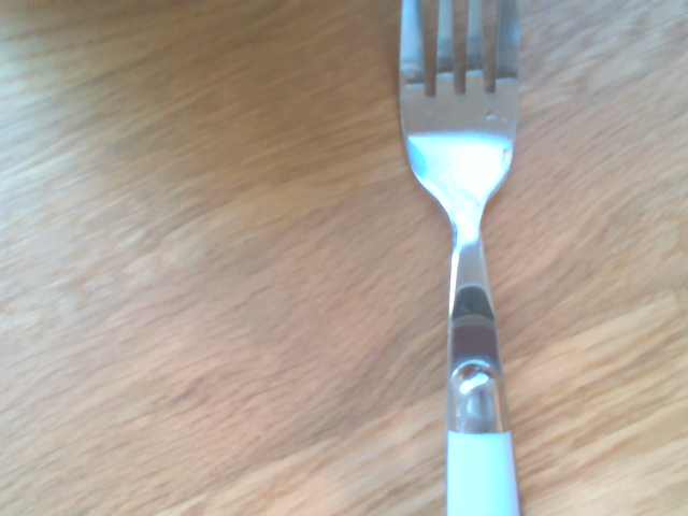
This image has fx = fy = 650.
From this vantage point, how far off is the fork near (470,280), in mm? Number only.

152

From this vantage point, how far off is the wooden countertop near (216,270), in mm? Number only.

160

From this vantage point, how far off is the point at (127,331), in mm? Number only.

160

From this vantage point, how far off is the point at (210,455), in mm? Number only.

158

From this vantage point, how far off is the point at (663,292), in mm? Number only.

156

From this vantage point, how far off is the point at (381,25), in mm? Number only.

160

